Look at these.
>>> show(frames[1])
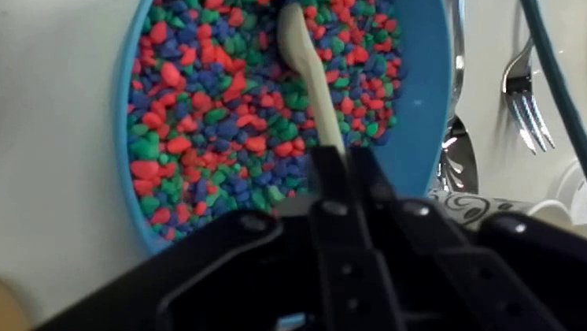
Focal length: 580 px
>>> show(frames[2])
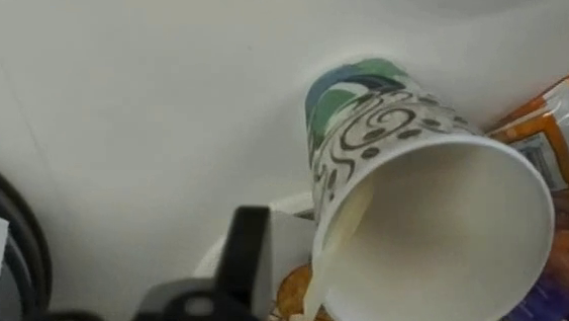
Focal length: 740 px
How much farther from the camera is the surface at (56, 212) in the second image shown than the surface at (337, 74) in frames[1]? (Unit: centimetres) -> 9.7 cm.
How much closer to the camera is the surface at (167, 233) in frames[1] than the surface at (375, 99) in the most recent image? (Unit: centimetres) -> 6.9 cm.
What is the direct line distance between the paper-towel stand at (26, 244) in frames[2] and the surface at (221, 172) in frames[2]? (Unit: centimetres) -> 9.3 cm.
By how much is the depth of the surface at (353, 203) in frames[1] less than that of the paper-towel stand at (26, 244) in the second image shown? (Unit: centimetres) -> 20.3 cm.
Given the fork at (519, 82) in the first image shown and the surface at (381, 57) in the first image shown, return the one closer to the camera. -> The surface at (381, 57) in the first image shown.
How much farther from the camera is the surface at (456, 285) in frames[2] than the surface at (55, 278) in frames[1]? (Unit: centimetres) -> 4.4 cm.
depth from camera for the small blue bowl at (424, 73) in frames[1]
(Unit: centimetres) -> 28.3 cm.
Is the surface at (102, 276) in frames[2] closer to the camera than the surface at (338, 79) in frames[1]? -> No.
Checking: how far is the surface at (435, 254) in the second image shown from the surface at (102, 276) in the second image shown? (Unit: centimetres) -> 17.9 cm.
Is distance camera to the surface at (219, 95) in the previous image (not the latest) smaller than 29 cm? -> Yes.
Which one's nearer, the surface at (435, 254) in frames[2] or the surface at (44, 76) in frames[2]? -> The surface at (435, 254) in frames[2].
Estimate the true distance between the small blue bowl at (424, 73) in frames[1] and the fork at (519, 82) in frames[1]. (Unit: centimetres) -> 20.4 cm.
